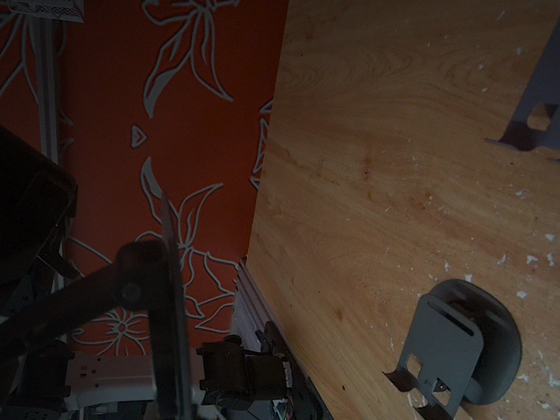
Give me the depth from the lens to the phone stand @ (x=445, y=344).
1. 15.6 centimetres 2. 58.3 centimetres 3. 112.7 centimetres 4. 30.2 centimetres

4.

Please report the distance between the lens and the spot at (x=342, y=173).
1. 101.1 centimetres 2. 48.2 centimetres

2.

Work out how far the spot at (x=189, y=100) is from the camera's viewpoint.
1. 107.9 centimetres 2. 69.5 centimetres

2.

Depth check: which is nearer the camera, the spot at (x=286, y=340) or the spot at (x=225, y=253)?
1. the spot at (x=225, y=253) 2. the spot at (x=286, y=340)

2.

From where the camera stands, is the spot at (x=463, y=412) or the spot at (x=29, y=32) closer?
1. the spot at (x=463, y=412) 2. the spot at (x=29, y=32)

1.

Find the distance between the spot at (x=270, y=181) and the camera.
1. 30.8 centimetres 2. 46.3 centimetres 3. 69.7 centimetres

3.

